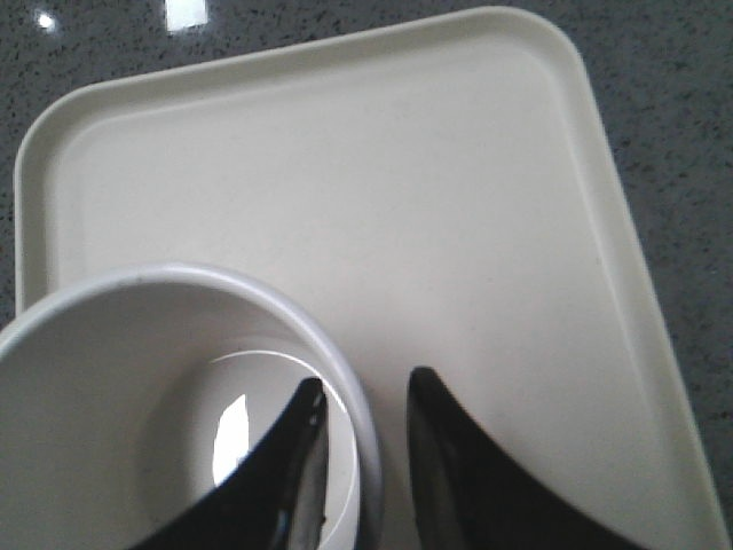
**closer one? the point at <62, 143> / the point at <436, 441>**
The closer one is the point at <436, 441>.

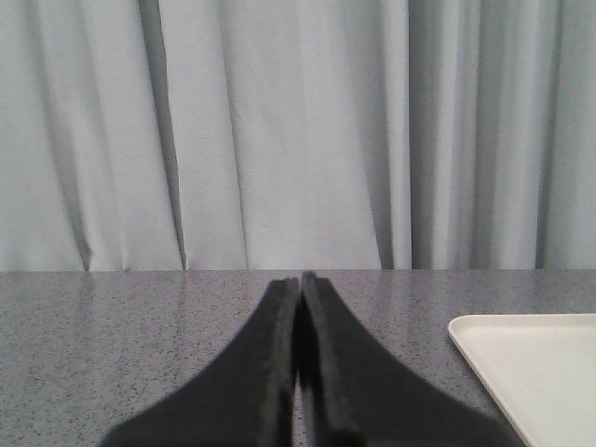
**closer one? the point at <570, 416> / the point at <516, 78>**
The closer one is the point at <570, 416>.

